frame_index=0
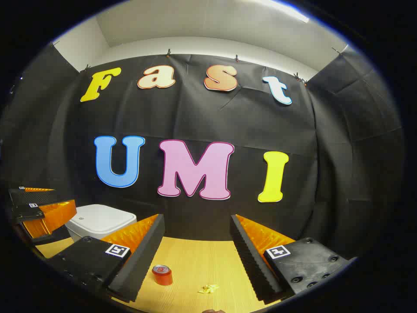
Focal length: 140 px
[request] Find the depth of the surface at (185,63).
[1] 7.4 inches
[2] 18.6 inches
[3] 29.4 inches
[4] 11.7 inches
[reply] 3
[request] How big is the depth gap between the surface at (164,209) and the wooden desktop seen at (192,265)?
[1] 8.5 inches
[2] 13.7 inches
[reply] 1
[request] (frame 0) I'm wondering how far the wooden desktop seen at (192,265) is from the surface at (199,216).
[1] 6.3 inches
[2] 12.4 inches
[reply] 2
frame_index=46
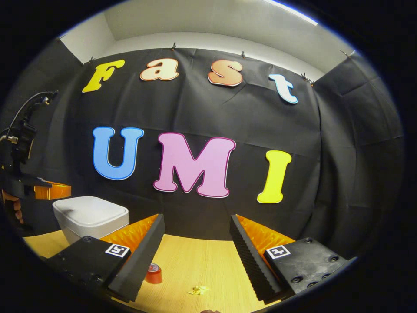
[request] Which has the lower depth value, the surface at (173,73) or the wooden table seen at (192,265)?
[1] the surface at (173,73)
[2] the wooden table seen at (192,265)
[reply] 2
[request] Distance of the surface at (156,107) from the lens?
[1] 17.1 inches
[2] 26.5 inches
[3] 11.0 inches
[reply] 2
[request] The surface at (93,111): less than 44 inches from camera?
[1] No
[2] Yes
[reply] 2
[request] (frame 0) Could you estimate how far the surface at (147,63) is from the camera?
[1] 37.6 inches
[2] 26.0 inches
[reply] 2
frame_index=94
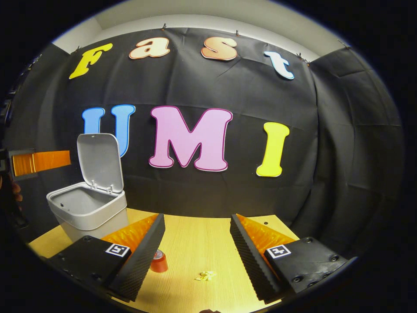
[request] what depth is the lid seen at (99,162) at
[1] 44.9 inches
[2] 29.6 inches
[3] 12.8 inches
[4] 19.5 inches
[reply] 3
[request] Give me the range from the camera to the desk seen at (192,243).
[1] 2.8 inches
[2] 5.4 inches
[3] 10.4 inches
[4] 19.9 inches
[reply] 4
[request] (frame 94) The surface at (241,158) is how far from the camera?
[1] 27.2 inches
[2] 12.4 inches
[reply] 1
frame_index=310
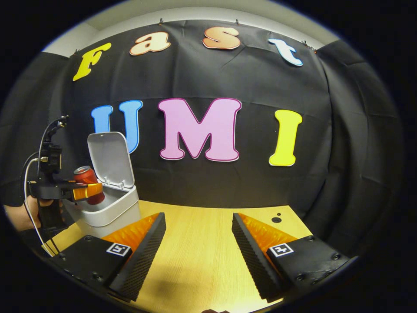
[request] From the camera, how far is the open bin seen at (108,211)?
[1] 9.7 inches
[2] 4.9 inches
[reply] 1
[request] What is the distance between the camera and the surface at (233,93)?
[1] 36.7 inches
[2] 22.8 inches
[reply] 2
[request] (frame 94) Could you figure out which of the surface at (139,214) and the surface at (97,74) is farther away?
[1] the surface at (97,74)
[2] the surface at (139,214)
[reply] 2
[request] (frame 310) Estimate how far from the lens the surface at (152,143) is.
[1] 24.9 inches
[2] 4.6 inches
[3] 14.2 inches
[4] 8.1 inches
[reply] 1
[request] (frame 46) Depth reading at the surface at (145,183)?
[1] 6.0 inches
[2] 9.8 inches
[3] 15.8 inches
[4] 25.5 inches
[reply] 4
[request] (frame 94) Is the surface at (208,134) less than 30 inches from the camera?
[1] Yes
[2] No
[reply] 1
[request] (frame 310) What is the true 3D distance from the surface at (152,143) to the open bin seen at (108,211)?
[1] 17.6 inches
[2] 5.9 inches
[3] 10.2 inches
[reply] 1
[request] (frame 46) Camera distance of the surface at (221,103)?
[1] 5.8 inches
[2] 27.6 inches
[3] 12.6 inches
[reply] 2
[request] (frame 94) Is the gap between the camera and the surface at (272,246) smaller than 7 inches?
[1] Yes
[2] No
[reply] 1
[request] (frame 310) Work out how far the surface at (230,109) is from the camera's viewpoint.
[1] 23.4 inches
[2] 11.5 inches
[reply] 1
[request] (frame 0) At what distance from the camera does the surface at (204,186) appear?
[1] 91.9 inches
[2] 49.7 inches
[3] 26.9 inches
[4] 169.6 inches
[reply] 3
